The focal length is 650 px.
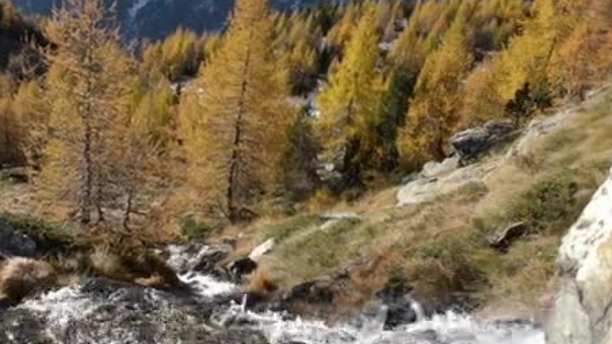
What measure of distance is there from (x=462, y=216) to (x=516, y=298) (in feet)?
12.5

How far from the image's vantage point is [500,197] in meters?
14.5

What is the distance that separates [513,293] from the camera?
11.0 meters

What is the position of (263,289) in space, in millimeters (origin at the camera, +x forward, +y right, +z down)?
(13587, -893, 2438)

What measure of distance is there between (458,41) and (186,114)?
23.5 meters

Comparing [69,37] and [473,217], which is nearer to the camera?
[473,217]

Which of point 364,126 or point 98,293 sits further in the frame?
point 364,126

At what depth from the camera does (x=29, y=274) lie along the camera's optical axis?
11.1 meters

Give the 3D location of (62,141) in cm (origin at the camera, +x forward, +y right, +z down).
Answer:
(2218, -845, -106)

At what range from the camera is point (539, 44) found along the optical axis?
37.5 meters

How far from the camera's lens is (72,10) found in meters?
21.0

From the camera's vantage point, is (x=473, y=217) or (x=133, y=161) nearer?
(x=473, y=217)

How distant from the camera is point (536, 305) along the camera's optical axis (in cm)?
1014

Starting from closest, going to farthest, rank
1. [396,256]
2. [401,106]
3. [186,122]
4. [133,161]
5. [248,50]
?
[396,256] < [133,161] < [248,50] < [186,122] < [401,106]

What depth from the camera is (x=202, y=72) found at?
35.5m

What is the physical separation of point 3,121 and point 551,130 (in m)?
73.2

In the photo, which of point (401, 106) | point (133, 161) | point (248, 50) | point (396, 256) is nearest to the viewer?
point (396, 256)

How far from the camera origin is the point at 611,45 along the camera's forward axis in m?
35.5

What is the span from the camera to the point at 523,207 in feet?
43.3

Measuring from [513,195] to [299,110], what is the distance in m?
39.4

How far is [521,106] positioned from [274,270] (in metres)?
27.8

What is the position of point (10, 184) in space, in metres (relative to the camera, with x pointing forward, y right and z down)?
(50.32, -23.39, 1.03)

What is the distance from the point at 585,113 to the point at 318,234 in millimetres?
8800
